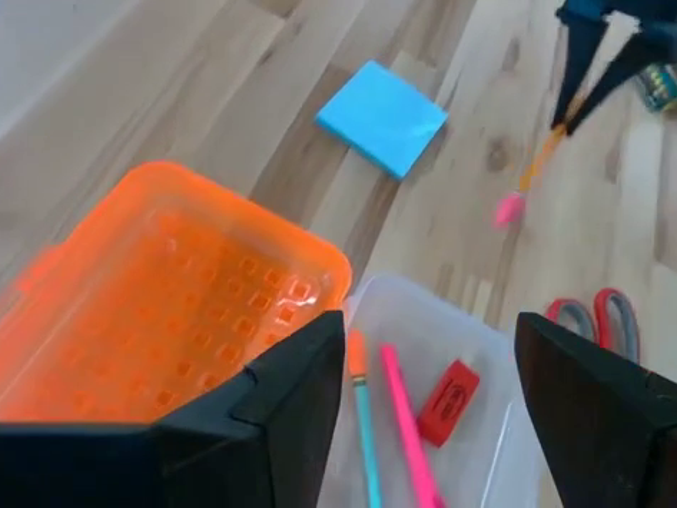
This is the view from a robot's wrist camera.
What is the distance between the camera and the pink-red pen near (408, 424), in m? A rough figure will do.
From where the picture was taken, the pink-red pen near (408, 424) is about 0.27 meters away.
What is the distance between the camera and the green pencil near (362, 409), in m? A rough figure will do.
From where the picture was taken, the green pencil near (362, 409) is about 0.27 meters away.
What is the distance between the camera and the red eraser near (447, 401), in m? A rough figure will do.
From where the picture was taken, the red eraser near (447, 401) is about 0.28 meters away.
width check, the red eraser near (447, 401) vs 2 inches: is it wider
No.
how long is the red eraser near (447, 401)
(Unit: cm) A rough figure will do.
The longest measurement of the red eraser near (447, 401) is around 5 centimeters.
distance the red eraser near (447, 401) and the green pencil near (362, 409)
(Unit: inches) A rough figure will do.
Measured point to point, the red eraser near (447, 401) and the green pencil near (362, 409) are 2 inches apart.
